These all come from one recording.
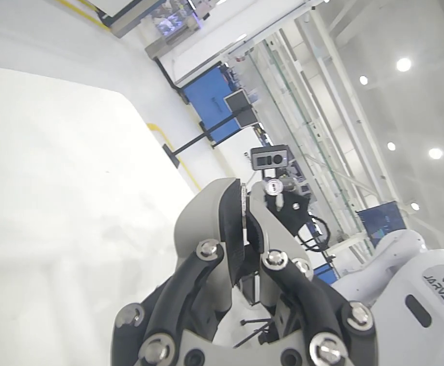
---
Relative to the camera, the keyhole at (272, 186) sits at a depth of 26.6 centimetres.
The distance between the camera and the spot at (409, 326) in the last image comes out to 34.0 centimetres.
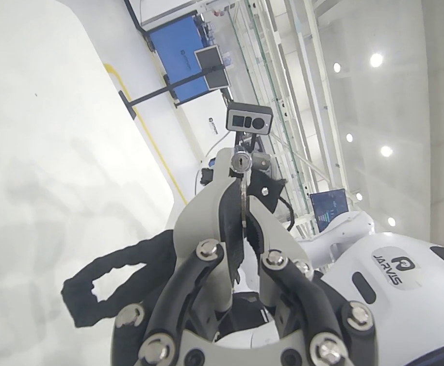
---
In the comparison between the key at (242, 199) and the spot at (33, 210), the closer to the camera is the key at (242, 199).
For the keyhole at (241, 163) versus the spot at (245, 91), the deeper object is the spot at (245, 91).
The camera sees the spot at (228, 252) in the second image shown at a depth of 10.9 centimetres.
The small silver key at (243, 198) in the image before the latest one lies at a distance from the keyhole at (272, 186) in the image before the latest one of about 14.7 centimetres.
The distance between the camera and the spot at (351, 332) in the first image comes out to 6.2 centimetres.
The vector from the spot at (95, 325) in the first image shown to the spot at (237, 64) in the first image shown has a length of 518.1 centimetres.
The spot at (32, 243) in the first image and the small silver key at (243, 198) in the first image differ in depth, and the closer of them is the small silver key at (243, 198) in the first image.
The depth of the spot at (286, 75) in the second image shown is 483.2 centimetres.
